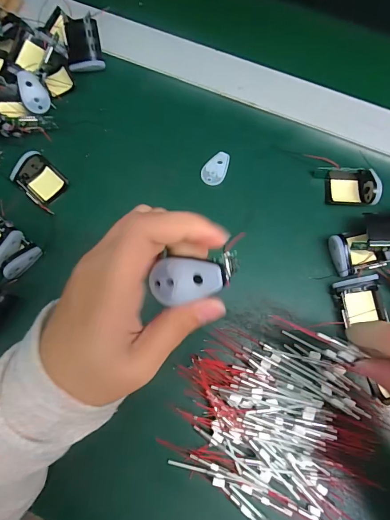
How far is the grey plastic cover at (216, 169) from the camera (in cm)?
32.6
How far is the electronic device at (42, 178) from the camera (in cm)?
31.7
